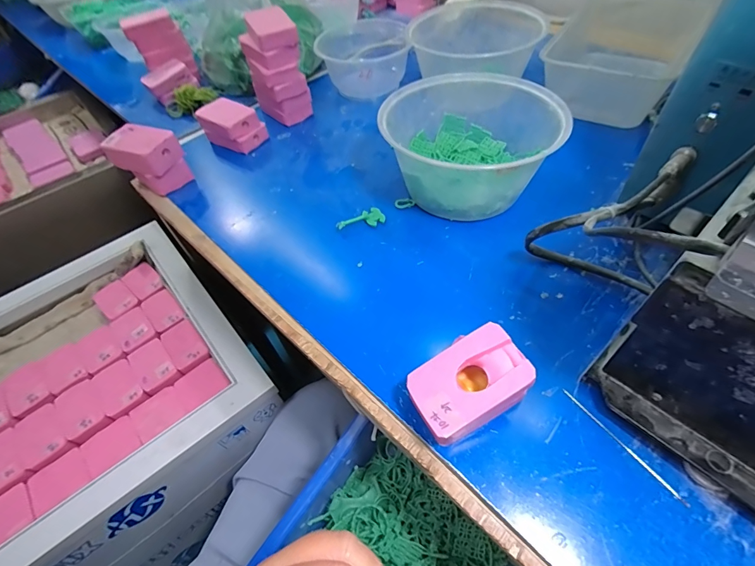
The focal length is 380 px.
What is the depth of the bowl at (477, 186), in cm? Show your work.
Edge pixels: (377, 127), (572, 127)
Physical size across the view ≈ 19.4 cm
Size in the image = 572 - 377 = 195 px
Distance from the camera = focal length * physical size / size in the image = 380 * 19.4 / 195 = 37.8 cm
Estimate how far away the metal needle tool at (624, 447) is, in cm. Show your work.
Edge pixels: (564, 389), (688, 505)
Physical size across the view ≈ 10.7 cm
Size in the image = sqrt((688 - 564)^2 + (505 - 389)^2) = 170 px
Distance from the camera = focal length * physical size / size in the image = 380 * 10.7 / 170 = 23.9 cm
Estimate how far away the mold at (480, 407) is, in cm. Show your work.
Edge pixels: (419, 414), (519, 351)
Physical size across the view ≈ 7.6 cm
Size in the image = sqrt((519 - 419)^2 + (414 - 351)^2) = 118 px
Distance from the camera = focal length * physical size / size in the image = 380 * 7.6 / 118 = 24.5 cm
